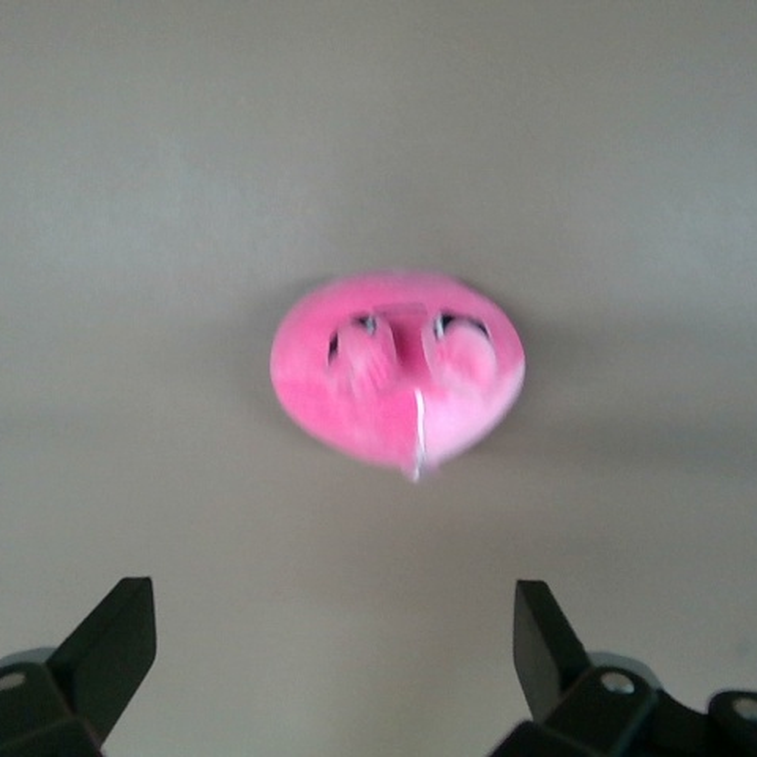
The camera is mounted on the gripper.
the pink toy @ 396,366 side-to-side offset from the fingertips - right 2.5 centimeters
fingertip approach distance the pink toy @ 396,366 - 22.5 centimeters
